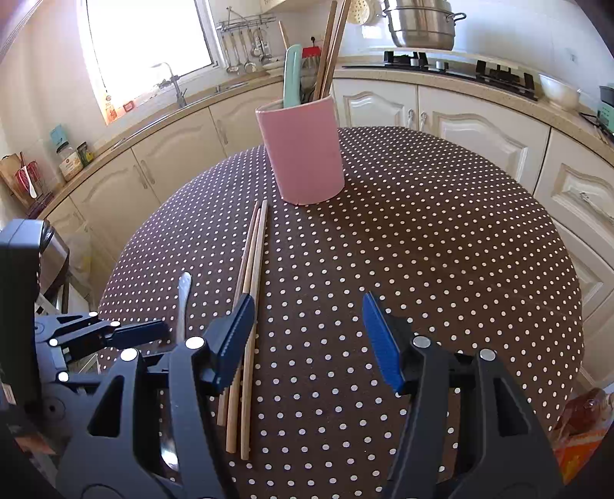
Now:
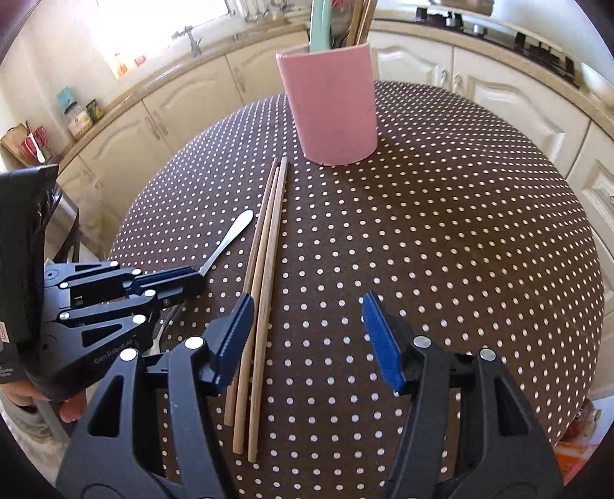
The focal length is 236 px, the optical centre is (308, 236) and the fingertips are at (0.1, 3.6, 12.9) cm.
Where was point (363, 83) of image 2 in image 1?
[328, 132]
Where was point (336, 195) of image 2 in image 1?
[310, 229]
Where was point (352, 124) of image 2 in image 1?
[321, 167]
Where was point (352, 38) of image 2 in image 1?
[318, 93]
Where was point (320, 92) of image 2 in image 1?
[293, 141]
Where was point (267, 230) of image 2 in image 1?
[252, 259]
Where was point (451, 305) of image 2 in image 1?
[437, 313]
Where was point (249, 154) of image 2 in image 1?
[234, 199]
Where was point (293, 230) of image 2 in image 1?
[274, 259]
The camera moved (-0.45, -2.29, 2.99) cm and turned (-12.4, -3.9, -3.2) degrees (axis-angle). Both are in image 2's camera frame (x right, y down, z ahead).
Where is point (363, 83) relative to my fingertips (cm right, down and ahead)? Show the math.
In image 1: (328, 132)
Lens distortion: too large to triangulate
Depth: about 16.0 cm
Right of the camera: about 4.5 cm
Down from the camera: about -12.5 cm
Offset = (right, down, depth) - fingertips = (4.5, -12.5, 16.0) - (0.1, 3.6, 12.9) = (4.4, -16.1, 3.1) cm
Is that point where the fingertips would close? no
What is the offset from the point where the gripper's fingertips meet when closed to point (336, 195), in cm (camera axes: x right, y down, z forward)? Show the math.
In image 1: (310, 229)
Lens distortion: small
Corrected for the turn = (310, 229) rotated by (12.4, 3.9, 3.2) degrees = (328, 177)
Disparity in y = 177 - 195 = -18 px
Pixels from centre = 177 - 236 = -59 px
Depth = (focal length * move down - pixels from centre * move ahead) / disparity = (236 * (-2.29) - (-59) * 2.99) / (-18) = (-540.44 - (-176.41)) / (-18) = -364.03 / (-18) = 20.2 cm
Right of the camera = (x - centre x) * depth / focal length = (336 - 308) * 20.2 / 236 = 2.4 cm
Down from the camera = (y - centre y) * depth / focal length = (195 - 236) * 20.2 / 236 = -3.5 cm
Offset = (right, down, depth) - fingertips = (2.4, -3.5, 20.2) - (0.1, 3.6, 12.9) = (2.3, -7.1, 7.3) cm
Is that point where the fingertips would close? no
